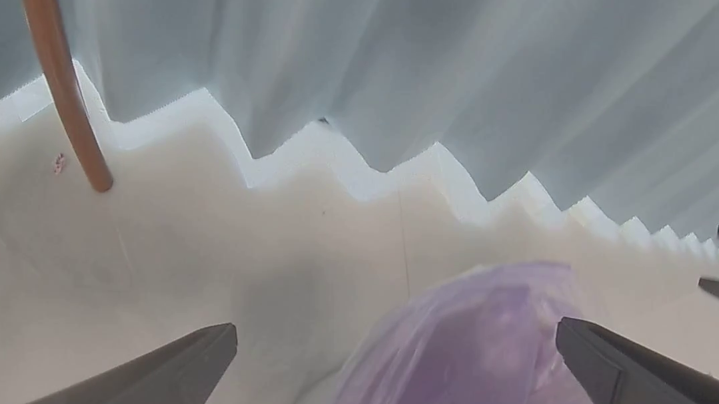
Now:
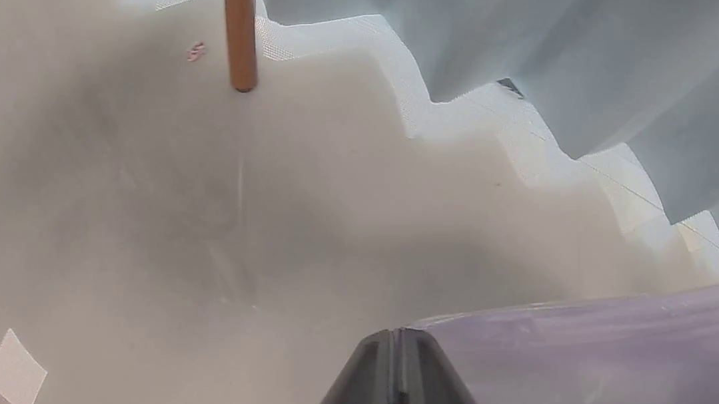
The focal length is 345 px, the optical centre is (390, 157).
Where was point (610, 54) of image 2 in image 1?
[388, 91]
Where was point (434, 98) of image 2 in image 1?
[255, 155]
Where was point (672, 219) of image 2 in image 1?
[489, 197]
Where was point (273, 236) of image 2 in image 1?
[154, 299]
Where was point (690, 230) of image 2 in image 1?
[524, 195]
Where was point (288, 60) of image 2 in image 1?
[139, 147]
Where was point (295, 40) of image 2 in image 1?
[140, 130]
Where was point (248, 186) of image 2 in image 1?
[126, 265]
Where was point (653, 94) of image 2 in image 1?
[427, 117]
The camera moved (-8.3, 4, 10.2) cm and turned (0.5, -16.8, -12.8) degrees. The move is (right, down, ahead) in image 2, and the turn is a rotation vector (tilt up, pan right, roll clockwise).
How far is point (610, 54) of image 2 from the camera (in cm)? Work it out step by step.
In image 1: (388, 91)
Lens distortion: too large to triangulate
Depth ≈ 30.4 cm
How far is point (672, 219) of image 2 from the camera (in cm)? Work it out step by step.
In image 1: (489, 197)
Lens distortion: too large to triangulate
Depth ≈ 39.0 cm
